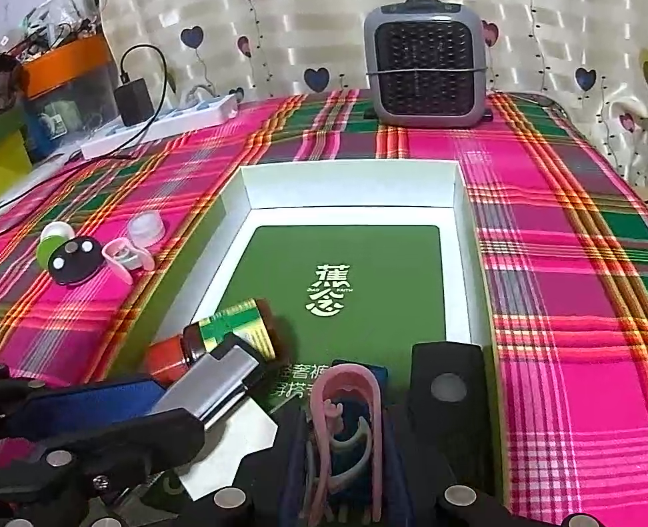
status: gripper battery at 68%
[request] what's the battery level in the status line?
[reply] 68%
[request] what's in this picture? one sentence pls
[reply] A table with a bright checked cloth holds an open green and white box, a few small loose items, a power strip and a grey device with a dark grille, with black gripper parts in the foreground.
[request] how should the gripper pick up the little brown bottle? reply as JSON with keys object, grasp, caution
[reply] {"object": "small brown bottle", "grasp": "close gently around the sides of its body", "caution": "it may be glass and could roll, so use light force and lift slowly"}
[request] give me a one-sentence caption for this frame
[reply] A gripper reaches over an open box holding a small brown bottle on a pink plaid tablecloth.
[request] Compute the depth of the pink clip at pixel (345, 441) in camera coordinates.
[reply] 11.7 cm
